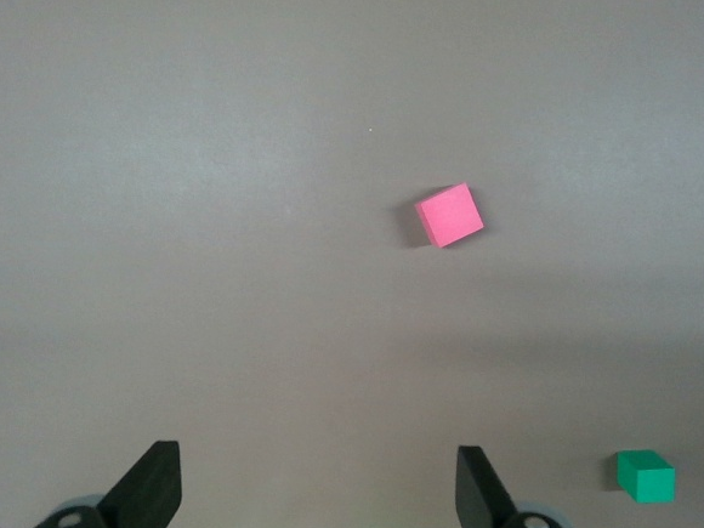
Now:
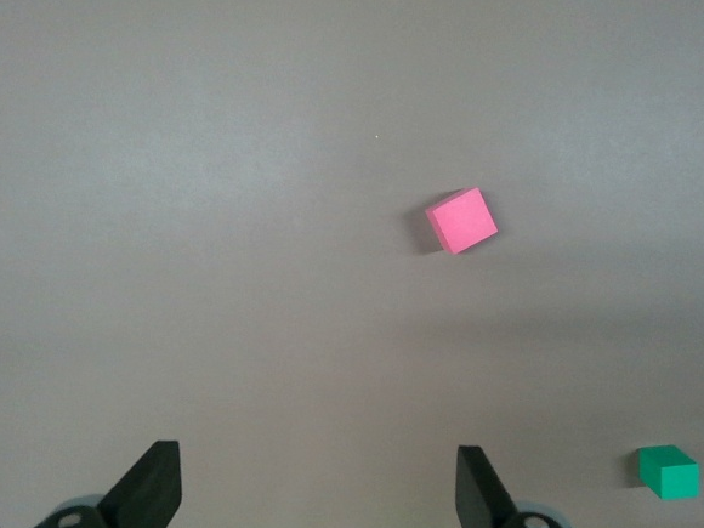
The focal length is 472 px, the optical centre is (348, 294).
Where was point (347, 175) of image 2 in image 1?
[340, 166]
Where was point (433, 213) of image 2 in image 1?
[422, 206]
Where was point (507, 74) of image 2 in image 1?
[501, 74]
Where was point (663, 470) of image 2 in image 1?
[640, 474]
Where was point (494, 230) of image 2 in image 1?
[481, 225]
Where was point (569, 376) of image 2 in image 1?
[551, 376]
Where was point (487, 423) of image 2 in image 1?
[468, 418]
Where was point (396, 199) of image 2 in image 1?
[386, 192]
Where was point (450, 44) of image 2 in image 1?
[446, 42]
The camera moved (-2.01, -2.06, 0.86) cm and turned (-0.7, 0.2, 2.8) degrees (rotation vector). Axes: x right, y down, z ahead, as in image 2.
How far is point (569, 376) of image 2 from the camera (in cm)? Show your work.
Same point in image 1: (551, 376)
Lens distortion: small
Without the rotation = (551, 376) rotated by (0.7, -0.2, -2.8) degrees = (552, 360)
Parallax in x = 552 - 569 = -17 px
Pixels from centre = 552 - 348 = 204 px
Depth = (focal length * move right - pixels from centre * move ahead) / parallax = (472 * (-2.01) - 204 * 0.86) / (-17) = (-948.72 - 175.44) / (-17) = -1124.16 / (-17) = 66.1 cm
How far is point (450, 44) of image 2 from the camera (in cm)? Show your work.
Same point in image 1: (446, 42)
Lens distortion: small
Without the rotation = (446, 42) rotated by (0.7, -0.2, -2.8) degrees = (432, 30)
Parallax in x = 432 - 450 = -18 px
Pixels from centre = 432 - 348 = 84 px
Depth = (focal length * move right - pixels from centre * move ahead) / parallax = (472 * (-2.01) - 84 * 0.86) / (-18) = (-948.72 - 72.24) / (-18) = -1020.96 / (-18) = 56.7 cm
